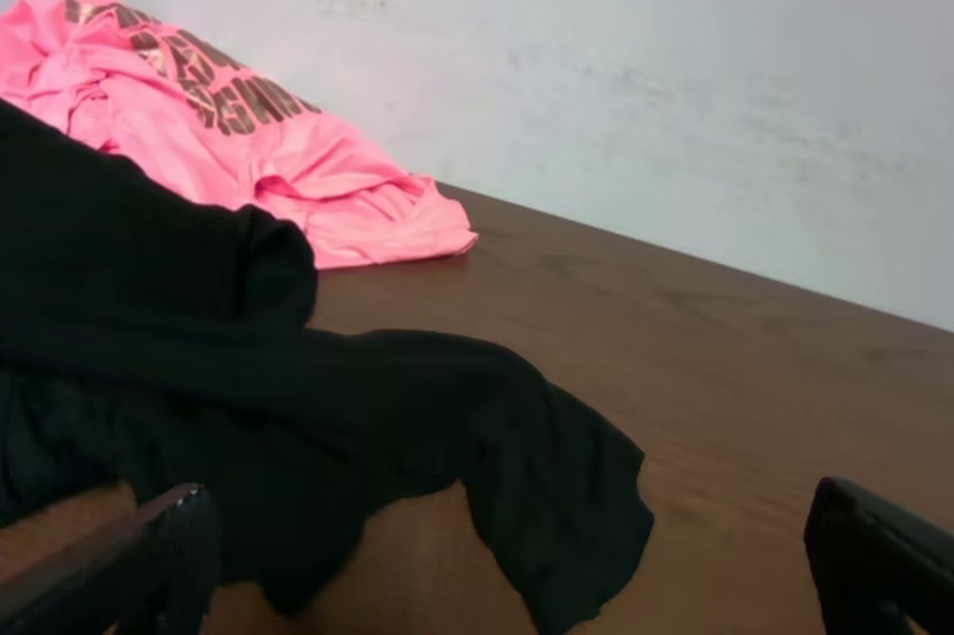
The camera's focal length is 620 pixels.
I need to move sideways to line up with the black cloth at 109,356, and the move is 14.5 cm left.
The forward offset of the black cloth from the gripper's fingertips along the gripper's axis is 12.3 cm.
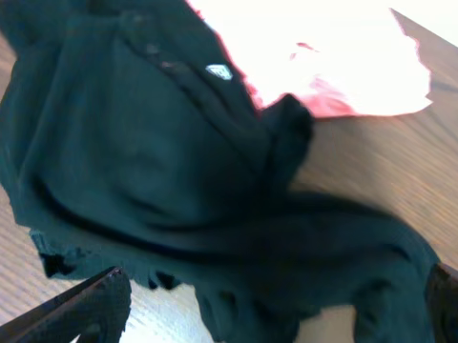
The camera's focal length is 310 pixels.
I need to move sideways to line up with the black cloth at 142,165, and the move is 8.8 cm left.
The forward offset of the pink garment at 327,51 from the gripper's fingertips along the gripper's axis is 31.6 cm.
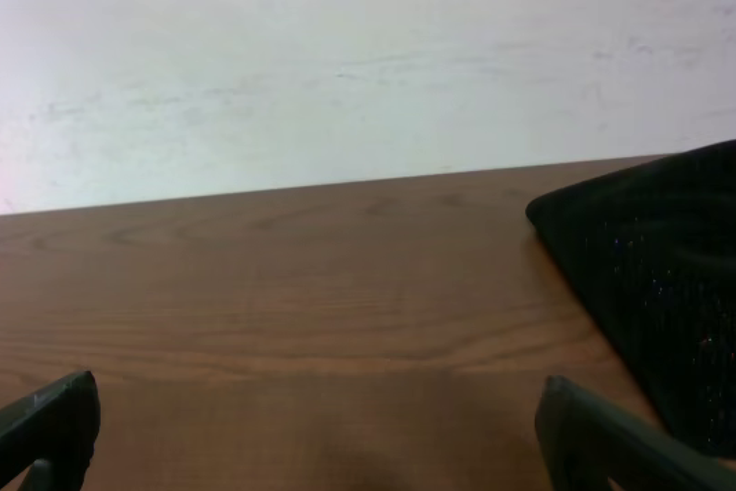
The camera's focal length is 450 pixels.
I need to move sideways to line up with the black cloth at 649,229, and the move is 24.5 cm right.
The forward offset of the black cloth at 649,229 from the gripper's fingertips along the gripper's axis is 23.4 cm.
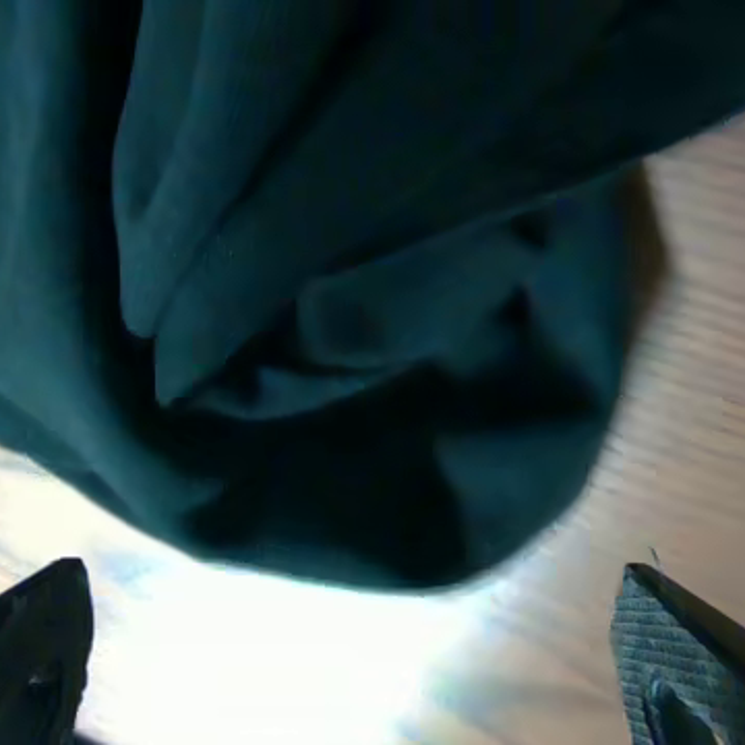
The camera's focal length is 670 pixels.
I need to move sideways to line up with the black fabric at 267,218, and the move is 1.2 cm left.
The forward offset of the black fabric at 267,218 from the gripper's fingertips along the gripper's axis is 2.4 cm.
